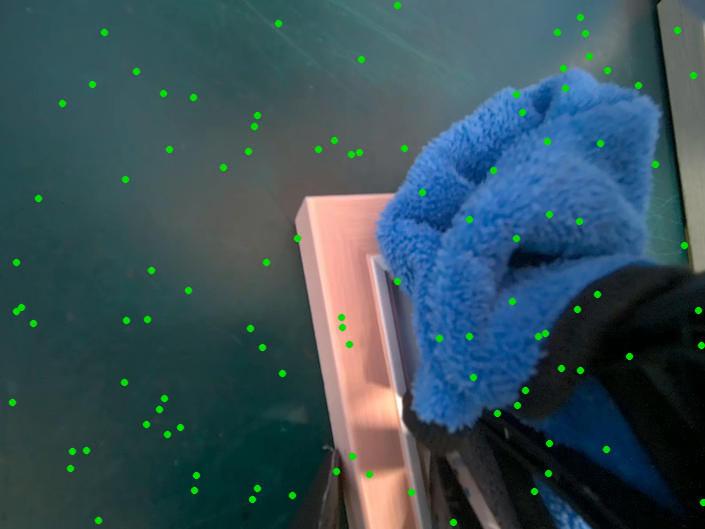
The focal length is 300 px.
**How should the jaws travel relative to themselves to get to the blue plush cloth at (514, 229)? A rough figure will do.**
I'd say 1 inch to the right, 3 inches up and 0 inches back.

